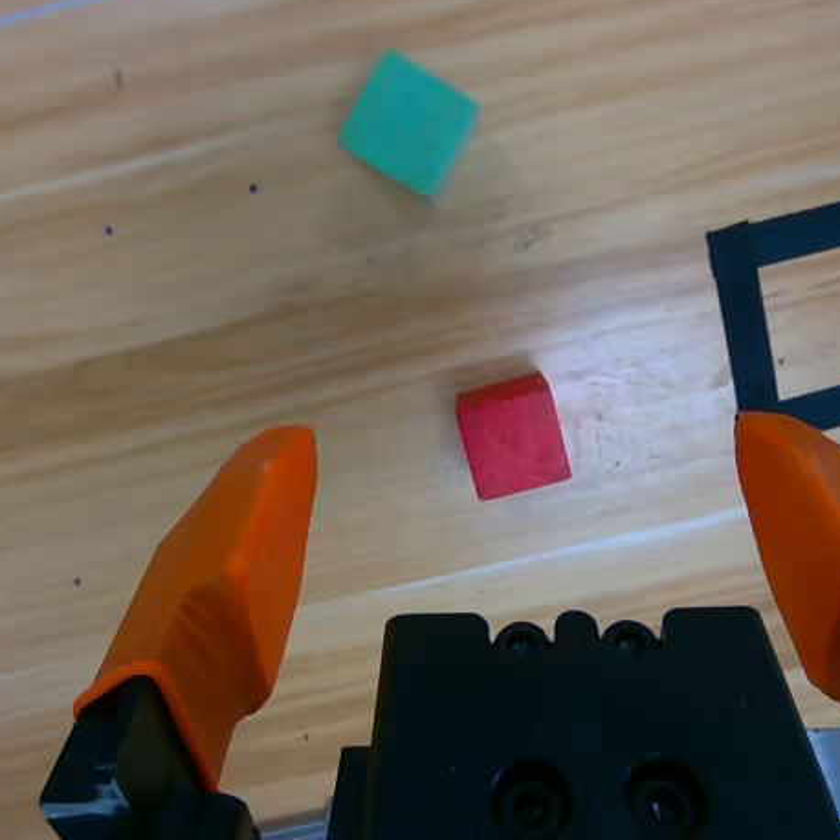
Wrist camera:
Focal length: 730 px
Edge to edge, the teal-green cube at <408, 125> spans 43 millimetres.
